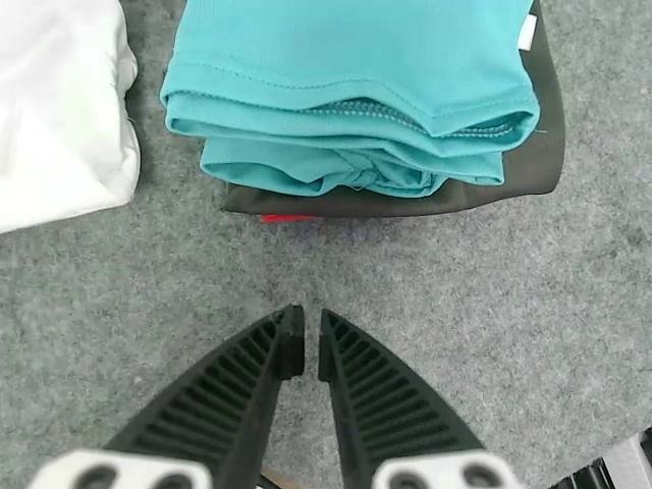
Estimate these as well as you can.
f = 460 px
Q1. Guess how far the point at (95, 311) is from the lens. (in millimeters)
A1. That's 209mm.

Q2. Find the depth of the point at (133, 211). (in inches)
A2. About 8.5in.

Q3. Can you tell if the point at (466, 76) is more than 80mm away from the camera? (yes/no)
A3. yes

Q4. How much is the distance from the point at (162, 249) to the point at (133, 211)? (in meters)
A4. Looks like 0.022m.

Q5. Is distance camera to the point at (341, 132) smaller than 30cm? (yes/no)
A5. yes

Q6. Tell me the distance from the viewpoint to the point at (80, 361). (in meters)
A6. 0.206m from the camera.

